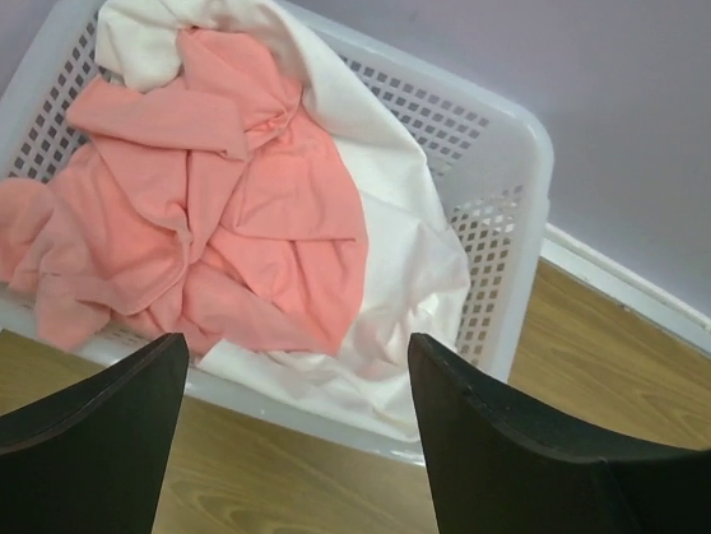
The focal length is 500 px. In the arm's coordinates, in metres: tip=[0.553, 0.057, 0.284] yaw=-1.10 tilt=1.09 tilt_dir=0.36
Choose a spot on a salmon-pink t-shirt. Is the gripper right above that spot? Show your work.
Salmon-pink t-shirt: at (205, 213)
Where the gripper would land: (254, 365)
Error right in the image: about -0.033 m
Error up in the image: about 0.105 m
Image right, in the arm's axes = (cos(yaw), sin(yaw)) = (cos(-1.10), sin(-1.10)) = (0.454, -0.891)
Image up, in the arm's axes = (-sin(yaw), cos(yaw)) = (0.891, 0.454)
Move = error right * image right + error up * image up = -0.033 * (0.454, -0.891) + 0.105 * (0.891, 0.454) = (0.079, 0.077) m
Goal = tip + move = (0.553, 0.057) + (0.079, 0.077) = (0.632, 0.134) m
Distance to move = sqrt(0.079^2 + 0.077^2) = 0.110 m
Lined up (within 0.02 m)? 0.110 >= 0.02, so no
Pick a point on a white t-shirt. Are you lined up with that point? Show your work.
White t-shirt: at (396, 258)
Where the gripper would land: (254, 365)
Error right in the image: about 0.119 m
Error up in the image: about 0.088 m
Image right, in the arm's axes = (cos(yaw), sin(yaw)) = (cos(-1.10), sin(-1.10)) = (0.454, -0.891)
Image up, in the arm's axes = (-sin(yaw), cos(yaw)) = (0.891, 0.454)
Move = error right * image right + error up * image up = 0.119 * (0.454, -0.891) + 0.088 * (0.891, 0.454) = (0.132, -0.066) m
Goal = tip + move = (0.553, 0.057) + (0.132, -0.066) = (0.685, -0.009) m
Distance to move = sqrt(0.132^2 + (-0.066)^2) = 0.148 m
Lined up (within 0.02 m)? 0.148 >= 0.02, so no
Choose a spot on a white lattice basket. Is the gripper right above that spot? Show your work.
White lattice basket: at (505, 162)
Where the gripper would land: (254, 365)
Error right in the image: about 0.188 m
Error up in the image: about 0.153 m
Image right, in the arm's axes = (cos(yaw), sin(yaw)) = (cos(-1.10), sin(-1.10)) = (0.454, -0.891)
Image up, in the arm's axes = (-sin(yaw), cos(yaw)) = (0.891, 0.454)
Move = error right * image right + error up * image up = 0.188 * (0.454, -0.891) + 0.153 * (0.891, 0.454) = (0.222, -0.098) m
Goal = tip + move = (0.553, 0.057) + (0.222, -0.098) = (0.775, -0.041) m
Distance to move = sqrt(0.222^2 + (-0.098)^2) = 0.243 m
Lined up (within 0.02 m)? 0.243 >= 0.02, so no
